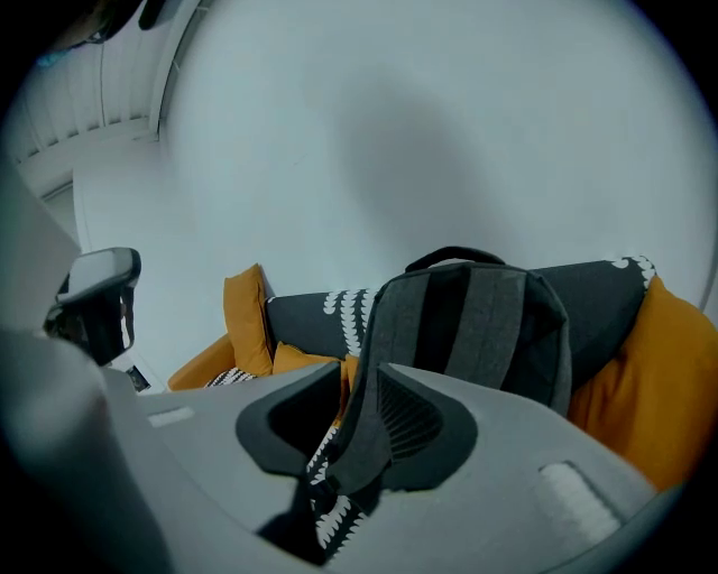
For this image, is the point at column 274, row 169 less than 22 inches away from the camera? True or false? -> True.
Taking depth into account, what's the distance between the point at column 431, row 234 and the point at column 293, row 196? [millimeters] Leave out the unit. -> 357
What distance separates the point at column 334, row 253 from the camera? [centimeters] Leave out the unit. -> 42.7
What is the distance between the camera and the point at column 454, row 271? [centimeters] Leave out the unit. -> 20.0
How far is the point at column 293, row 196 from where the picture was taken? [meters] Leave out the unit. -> 0.404
